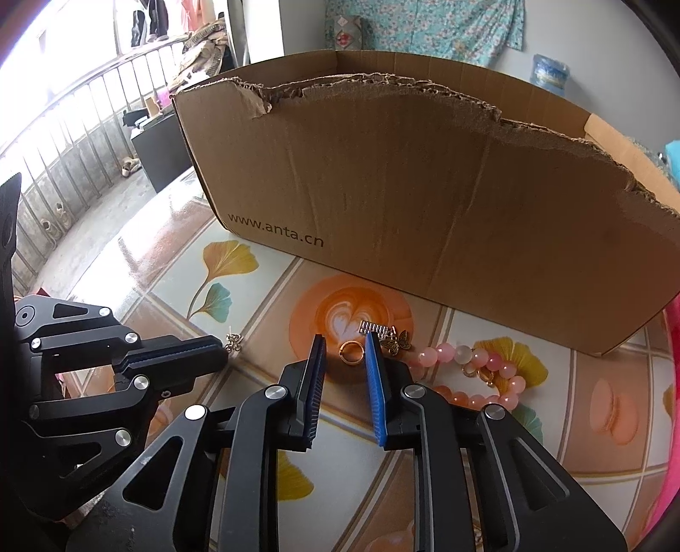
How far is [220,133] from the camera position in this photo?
0.124 metres

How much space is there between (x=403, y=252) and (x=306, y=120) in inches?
3.46

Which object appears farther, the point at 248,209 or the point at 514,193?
the point at 248,209

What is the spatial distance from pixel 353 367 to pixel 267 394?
0.264 ft

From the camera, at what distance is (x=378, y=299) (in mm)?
180

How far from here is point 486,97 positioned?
0.214 m

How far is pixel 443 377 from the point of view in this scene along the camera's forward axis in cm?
14.6

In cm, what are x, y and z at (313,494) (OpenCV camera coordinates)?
(-1.9, 11.8, 10.7)

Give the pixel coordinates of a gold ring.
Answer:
(351, 353)

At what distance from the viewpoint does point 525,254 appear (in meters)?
0.105

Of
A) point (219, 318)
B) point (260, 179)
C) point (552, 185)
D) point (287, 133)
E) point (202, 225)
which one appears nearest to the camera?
point (552, 185)

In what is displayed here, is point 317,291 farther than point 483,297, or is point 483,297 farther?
point 317,291

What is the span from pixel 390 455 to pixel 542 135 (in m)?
0.164

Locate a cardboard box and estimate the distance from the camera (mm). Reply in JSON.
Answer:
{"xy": [425, 204], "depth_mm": 112}

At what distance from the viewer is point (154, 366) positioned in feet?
0.327

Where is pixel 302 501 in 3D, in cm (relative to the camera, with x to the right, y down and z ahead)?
(-2.5, 12.3, 10.4)

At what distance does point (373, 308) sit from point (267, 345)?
7.5cm

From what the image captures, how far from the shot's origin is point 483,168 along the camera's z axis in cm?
8.4

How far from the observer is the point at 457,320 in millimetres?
168
